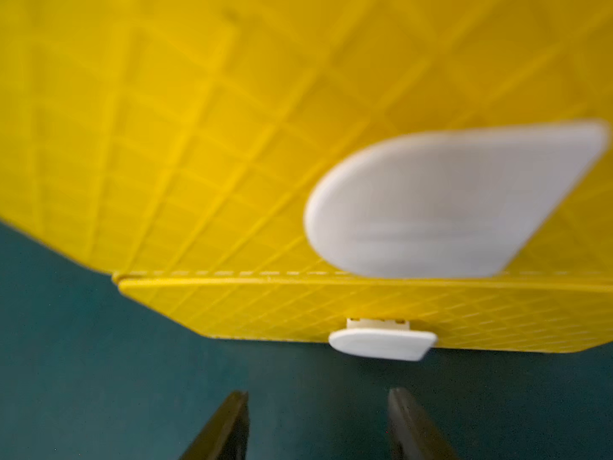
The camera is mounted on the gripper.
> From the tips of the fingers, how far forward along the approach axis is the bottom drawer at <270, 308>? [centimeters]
1.9 cm
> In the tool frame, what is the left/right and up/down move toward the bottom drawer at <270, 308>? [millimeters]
left: 15 mm; up: 25 mm
